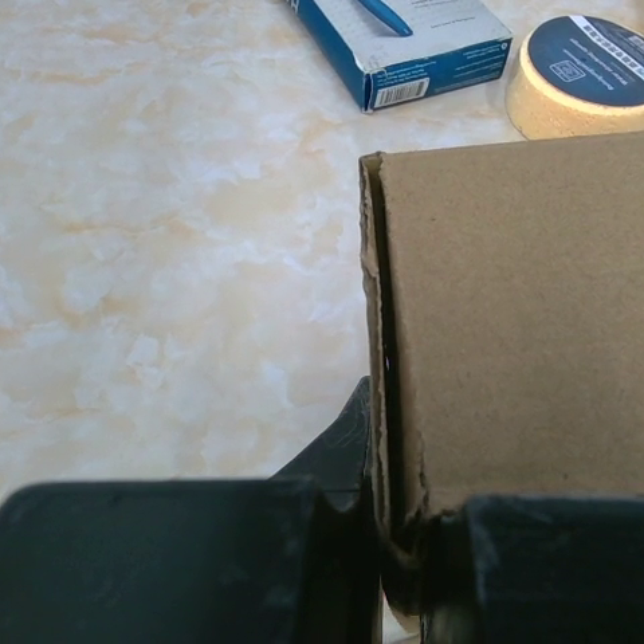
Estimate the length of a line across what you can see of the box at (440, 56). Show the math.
Actual size ≈ 12.6 cm
Edge pixels: (326, 56), (506, 56)
Size in pixels = 506 - 326 = 180 px
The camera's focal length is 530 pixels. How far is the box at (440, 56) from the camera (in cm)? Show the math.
Depth = focal length · actual size / size in pixels = 530 · 12.6 / 180 = 37.1 cm
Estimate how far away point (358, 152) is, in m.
0.336
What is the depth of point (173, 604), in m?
0.030
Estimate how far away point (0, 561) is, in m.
0.032
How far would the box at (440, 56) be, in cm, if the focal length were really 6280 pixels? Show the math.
Depth = focal length · actual size / size in pixels = 6280 · 12.6 / 180 = 439.6 cm
